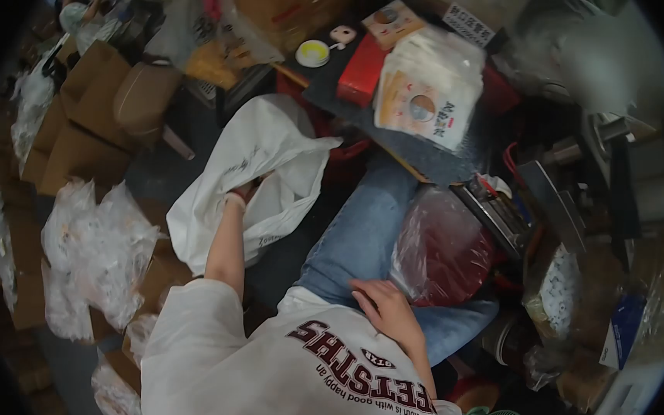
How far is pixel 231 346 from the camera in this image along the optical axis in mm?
189

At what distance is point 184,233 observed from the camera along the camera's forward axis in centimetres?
43.8

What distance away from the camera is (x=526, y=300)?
0.323 metres

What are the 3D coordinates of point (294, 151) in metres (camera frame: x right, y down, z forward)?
(-0.078, -0.118, 0.487)

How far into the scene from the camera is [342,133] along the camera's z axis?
2.315 feet

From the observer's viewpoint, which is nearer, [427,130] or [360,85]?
[360,85]

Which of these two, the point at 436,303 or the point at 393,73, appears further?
the point at 436,303

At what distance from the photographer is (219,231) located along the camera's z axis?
418mm

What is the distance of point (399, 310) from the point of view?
32.1cm

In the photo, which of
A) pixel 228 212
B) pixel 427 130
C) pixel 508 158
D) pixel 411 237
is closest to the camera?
pixel 508 158

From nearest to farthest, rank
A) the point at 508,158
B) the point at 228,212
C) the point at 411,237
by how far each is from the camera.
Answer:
the point at 508,158 < the point at 228,212 < the point at 411,237

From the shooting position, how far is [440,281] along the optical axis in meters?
0.592

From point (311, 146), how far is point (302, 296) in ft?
1.013

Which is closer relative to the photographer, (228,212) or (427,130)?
(427,130)

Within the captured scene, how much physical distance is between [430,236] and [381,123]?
48.0cm

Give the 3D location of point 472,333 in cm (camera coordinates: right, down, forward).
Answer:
(35.9, 32.2, 47.0)

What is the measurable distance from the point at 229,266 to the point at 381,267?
30.5 centimetres

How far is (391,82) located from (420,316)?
50.2 centimetres

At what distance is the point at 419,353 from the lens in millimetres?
314

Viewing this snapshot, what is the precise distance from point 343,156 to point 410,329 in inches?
18.84

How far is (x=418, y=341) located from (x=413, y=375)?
3.01 inches

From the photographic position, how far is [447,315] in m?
0.491

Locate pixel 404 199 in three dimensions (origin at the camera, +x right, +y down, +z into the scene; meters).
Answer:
(0.156, -0.018, 0.499)
